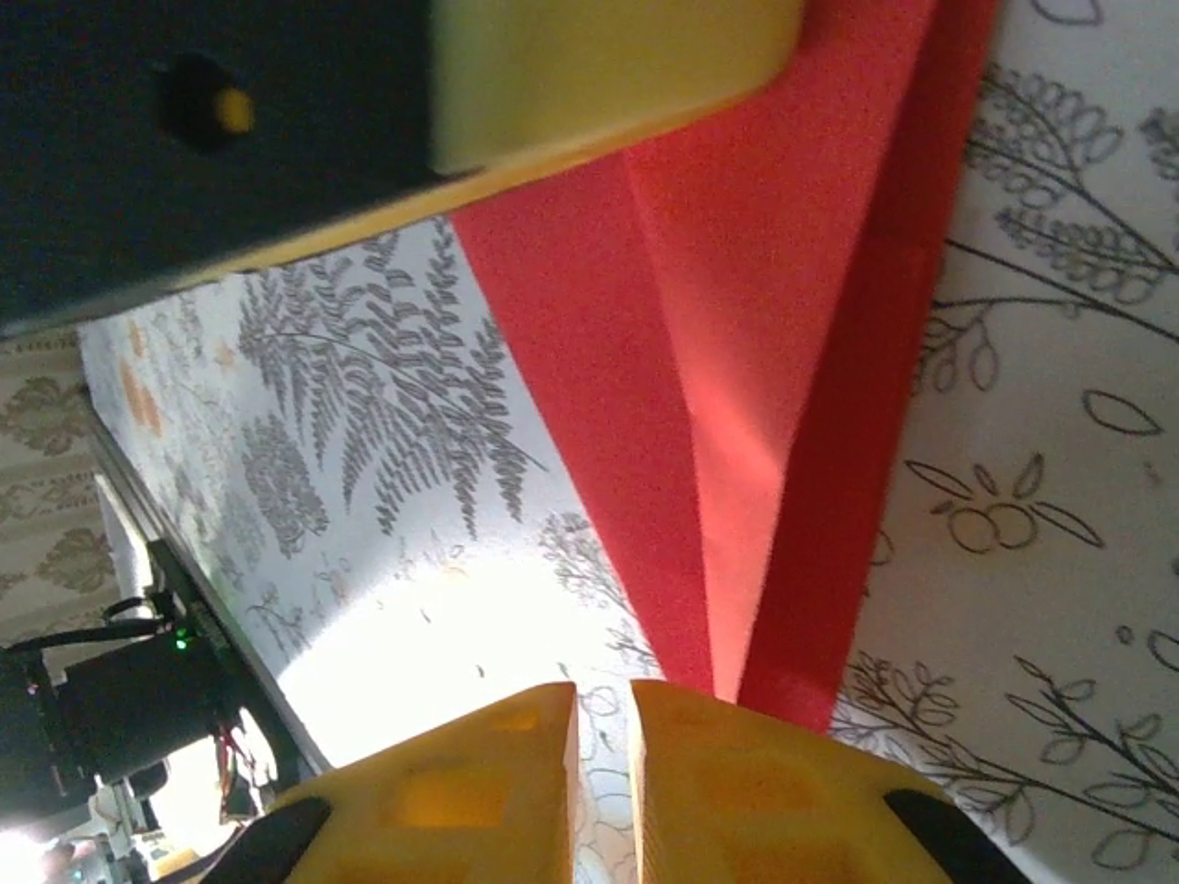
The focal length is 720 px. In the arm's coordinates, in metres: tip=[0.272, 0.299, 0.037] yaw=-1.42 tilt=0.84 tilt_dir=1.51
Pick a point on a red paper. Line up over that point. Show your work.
Red paper: pixel (665, 280)
Going straight down, the gripper lands at: (716, 646)
Error right in the picture ≈ -0.009 m
Error up in the picture ≈ 0.053 m
Picture right, in the arm's axes = (cos(yaw), sin(yaw)) = (cos(-1.42), sin(-1.42)) = (0.150, -0.989)
Picture up, in the arm's axes = (-sin(yaw), cos(yaw)) = (0.989, 0.150)
Move = error right × picture right + error up × picture up = -0.009 × (0.150, -0.989) + 0.053 × (0.989, 0.150) = (0.051, 0.017) m
New position = tip + move = (0.272, 0.299) + (0.051, 0.017) = (0.323, 0.316) m
Length of the move = √(0.051² + 0.017²) = 0.054 m
Lined up to begin with (within 0.02 m)? 0.054 ≥ 0.02, so no
